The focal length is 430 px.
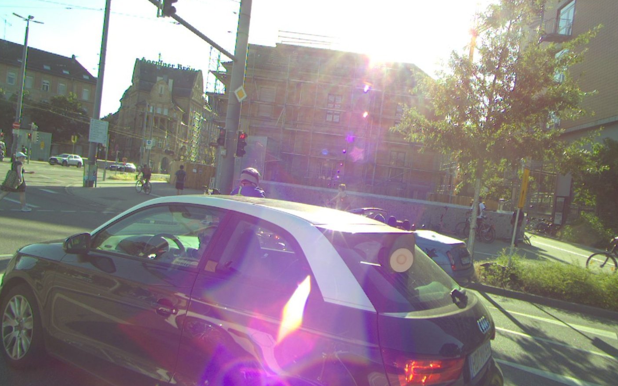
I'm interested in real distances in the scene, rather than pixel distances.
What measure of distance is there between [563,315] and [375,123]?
32078 millimetres

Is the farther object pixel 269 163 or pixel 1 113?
pixel 1 113

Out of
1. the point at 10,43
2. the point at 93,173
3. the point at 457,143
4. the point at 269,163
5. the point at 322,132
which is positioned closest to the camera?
the point at 457,143

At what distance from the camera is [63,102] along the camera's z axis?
76.0 metres

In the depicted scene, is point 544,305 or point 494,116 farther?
point 494,116

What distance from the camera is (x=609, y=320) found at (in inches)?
297

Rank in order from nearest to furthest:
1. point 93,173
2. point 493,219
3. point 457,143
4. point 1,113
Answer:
point 457,143 → point 493,219 → point 93,173 → point 1,113

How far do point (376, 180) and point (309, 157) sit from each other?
6.42 metres

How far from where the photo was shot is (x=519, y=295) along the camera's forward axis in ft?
28.2

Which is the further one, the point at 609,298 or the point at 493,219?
the point at 493,219

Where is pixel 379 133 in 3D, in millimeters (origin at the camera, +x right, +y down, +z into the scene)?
(6206, -5041, 37570)

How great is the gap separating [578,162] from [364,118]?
29.6 metres

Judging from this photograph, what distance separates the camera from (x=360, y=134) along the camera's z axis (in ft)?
124

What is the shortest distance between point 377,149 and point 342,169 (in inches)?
142

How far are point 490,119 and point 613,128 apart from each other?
24.2 meters

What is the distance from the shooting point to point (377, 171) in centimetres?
3849

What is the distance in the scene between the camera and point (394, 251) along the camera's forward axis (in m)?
2.48

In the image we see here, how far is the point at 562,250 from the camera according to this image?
18.7 m

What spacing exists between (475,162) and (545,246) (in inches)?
464

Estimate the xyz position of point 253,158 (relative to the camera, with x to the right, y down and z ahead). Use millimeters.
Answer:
(-3762, -2315, 30071)

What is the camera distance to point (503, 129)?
10133 mm

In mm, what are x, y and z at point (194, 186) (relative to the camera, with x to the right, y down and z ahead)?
(-9258, -538, 35763)

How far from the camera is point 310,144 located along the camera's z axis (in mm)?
37481
